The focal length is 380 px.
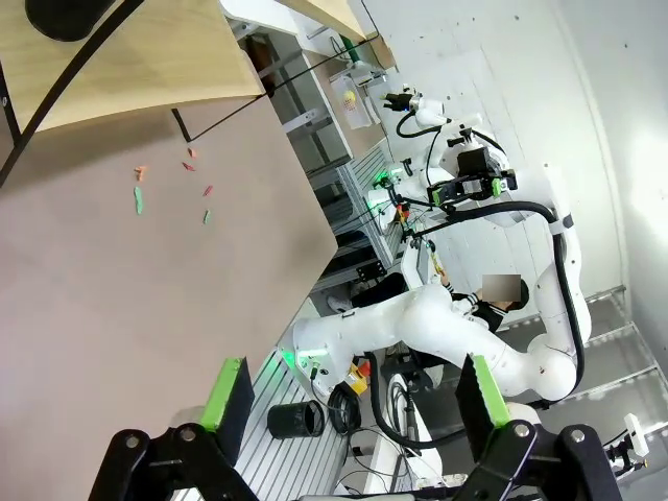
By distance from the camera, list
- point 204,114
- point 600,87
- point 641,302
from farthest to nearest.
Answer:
point 641,302, point 600,87, point 204,114

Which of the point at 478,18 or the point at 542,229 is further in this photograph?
the point at 542,229

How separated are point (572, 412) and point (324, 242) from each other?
109.66 inches

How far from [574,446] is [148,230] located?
520 mm

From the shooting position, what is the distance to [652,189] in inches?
85.11

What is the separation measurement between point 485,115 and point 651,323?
2.577 m

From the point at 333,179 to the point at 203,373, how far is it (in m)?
1.539

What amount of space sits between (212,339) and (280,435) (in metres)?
0.367

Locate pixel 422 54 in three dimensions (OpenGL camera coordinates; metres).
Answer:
(0.758, 1.753, -2.924)

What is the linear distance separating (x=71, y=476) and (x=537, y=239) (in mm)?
3747

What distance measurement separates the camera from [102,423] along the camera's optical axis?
1.076 feet

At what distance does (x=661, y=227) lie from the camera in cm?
218.9

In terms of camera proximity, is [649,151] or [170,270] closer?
[170,270]

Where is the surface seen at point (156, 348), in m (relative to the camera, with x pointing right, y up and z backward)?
(-0.226, -0.116, -0.433)

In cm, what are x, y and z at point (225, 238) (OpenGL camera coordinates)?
(-18.5, 3.0, -62.6)

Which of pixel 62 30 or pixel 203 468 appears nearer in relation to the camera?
pixel 203 468

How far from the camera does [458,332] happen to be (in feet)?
2.552

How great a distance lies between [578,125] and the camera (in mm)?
2743

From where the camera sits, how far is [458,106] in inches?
119.11

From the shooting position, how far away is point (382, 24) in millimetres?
2886

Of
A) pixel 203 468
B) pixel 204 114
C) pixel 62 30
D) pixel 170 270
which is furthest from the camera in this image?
pixel 204 114

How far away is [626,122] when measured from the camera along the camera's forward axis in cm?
220.4

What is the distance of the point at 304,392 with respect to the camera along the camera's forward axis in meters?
0.910
